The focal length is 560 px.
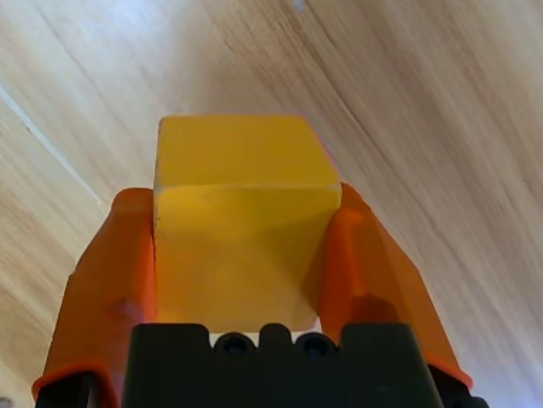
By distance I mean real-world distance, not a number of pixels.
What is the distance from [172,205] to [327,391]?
5.7 centimetres

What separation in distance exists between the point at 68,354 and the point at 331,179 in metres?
0.064

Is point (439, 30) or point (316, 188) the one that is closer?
point (316, 188)

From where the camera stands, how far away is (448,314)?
9.83 inches

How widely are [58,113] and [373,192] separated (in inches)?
4.73

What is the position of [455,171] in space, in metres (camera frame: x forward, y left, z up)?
(0.215, -0.068, 0.013)

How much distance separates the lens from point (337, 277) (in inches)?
4.81

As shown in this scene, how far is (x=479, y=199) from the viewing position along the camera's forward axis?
0.222 meters

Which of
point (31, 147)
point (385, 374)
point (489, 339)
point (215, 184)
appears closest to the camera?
point (385, 374)

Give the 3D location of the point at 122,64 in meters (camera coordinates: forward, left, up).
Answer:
(0.184, 0.051, 0.048)

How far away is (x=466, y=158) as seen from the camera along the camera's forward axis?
213mm

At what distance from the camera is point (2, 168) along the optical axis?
0.199 metres

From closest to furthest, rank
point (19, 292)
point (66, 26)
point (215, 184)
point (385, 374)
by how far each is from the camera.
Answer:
point (385, 374) → point (215, 184) → point (66, 26) → point (19, 292)

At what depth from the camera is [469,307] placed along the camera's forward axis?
0.249 m

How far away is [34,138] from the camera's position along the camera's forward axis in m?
0.195

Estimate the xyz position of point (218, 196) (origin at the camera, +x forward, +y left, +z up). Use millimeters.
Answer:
(118, 11, 2)

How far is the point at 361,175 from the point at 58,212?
0.117m

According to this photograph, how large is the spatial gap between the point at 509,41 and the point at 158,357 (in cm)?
16.7

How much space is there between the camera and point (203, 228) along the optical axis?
12.2cm

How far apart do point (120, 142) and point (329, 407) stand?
0.148m

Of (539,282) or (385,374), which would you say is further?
(539,282)

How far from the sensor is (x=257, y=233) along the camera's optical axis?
0.410 ft

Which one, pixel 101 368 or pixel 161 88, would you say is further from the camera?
pixel 161 88
